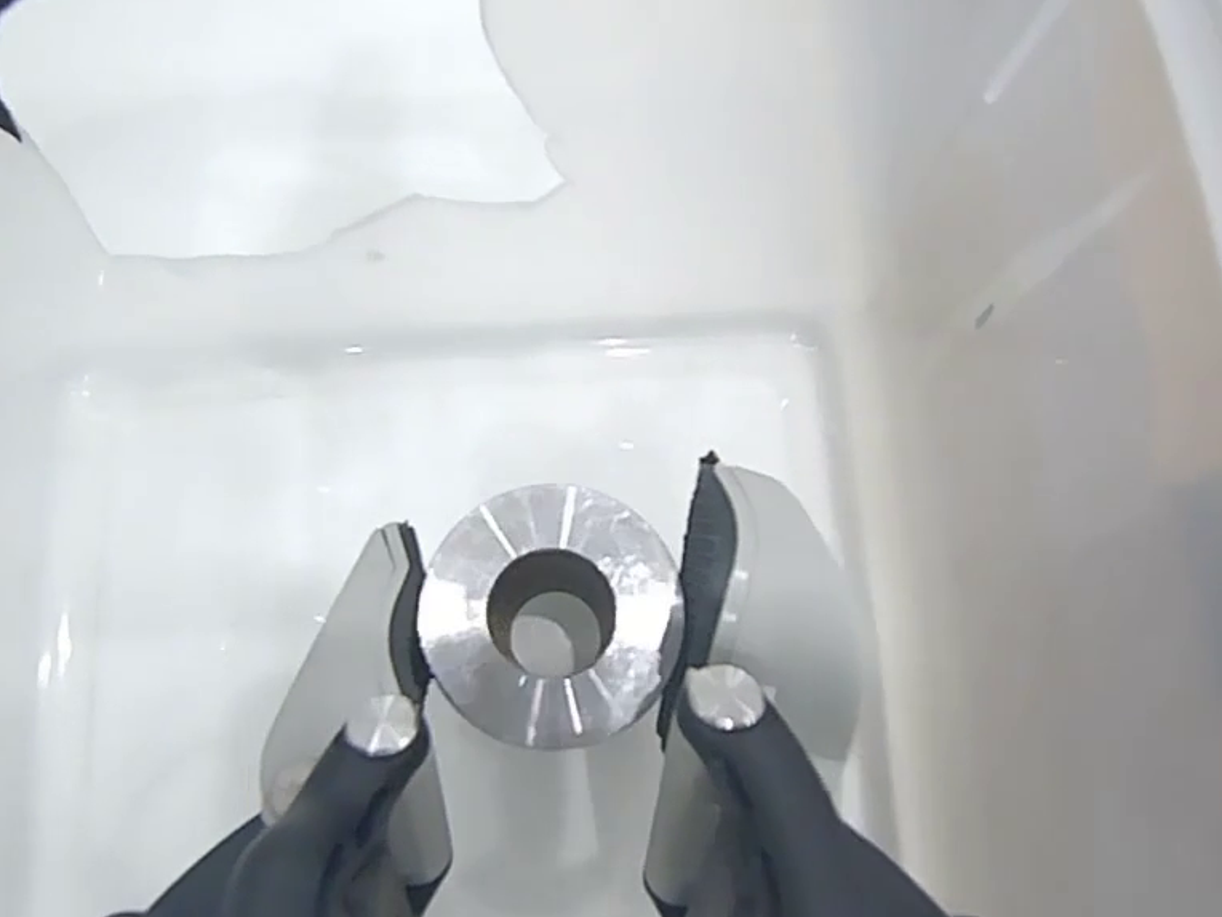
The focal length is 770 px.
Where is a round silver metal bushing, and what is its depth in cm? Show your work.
Position in the image: (624, 660)
Edges: (550, 484), (550, 749)
Span in the image = 749 - 484 = 265 px
Actual span: about 3.8 cm
Depth = focal length * actual span / span in the image = 770 * 3.8 / 265 = 11.0 cm
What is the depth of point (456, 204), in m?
0.128
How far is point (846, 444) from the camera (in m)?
0.164
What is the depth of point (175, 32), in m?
0.092
